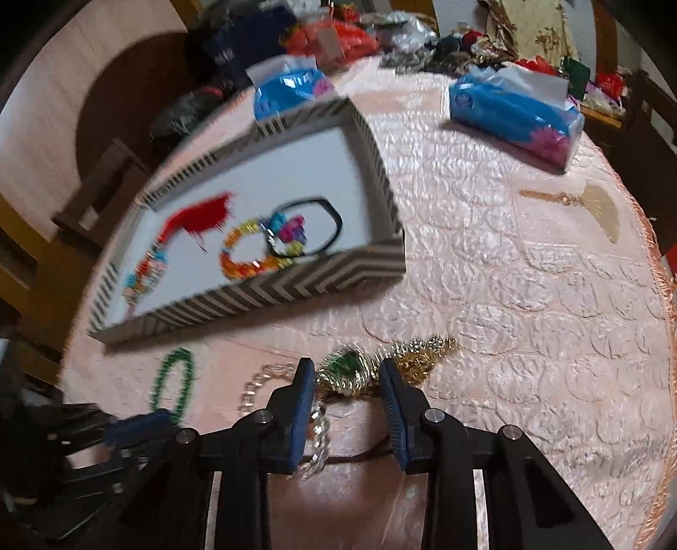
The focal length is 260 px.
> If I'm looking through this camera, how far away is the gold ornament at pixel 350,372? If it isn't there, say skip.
13 cm
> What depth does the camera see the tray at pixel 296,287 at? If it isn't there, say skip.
15 cm
